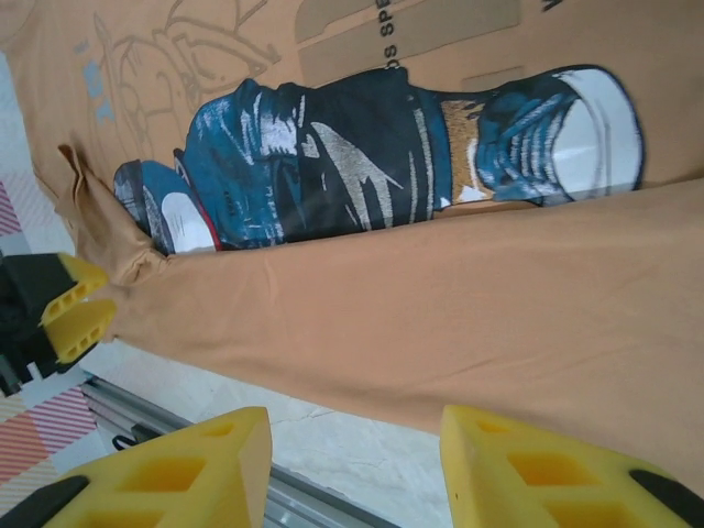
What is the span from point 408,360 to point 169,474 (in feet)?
0.521

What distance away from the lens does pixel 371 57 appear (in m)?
0.175

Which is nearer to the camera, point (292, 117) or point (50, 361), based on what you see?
point (292, 117)

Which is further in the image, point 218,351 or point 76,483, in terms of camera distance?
point 218,351

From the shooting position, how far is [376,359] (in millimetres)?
233

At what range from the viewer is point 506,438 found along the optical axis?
73 mm

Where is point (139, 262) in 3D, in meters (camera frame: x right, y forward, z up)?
(-0.179, 0.372, 0.003)

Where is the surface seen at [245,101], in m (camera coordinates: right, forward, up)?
(-0.054, 0.230, 0.087)

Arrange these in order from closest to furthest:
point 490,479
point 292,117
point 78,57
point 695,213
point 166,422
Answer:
point 490,479
point 695,213
point 292,117
point 78,57
point 166,422

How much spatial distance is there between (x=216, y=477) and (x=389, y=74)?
15.8cm

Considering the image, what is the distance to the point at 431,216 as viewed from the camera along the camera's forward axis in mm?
183

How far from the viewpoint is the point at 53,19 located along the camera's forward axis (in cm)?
33.6

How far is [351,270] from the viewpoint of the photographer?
22.2cm

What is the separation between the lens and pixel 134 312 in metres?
0.432

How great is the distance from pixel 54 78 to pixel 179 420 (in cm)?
35.0

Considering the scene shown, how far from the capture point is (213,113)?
0.818ft

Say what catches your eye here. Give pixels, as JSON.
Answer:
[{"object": "folded band", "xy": [462, 320]}]

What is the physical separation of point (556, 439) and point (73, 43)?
0.407 metres
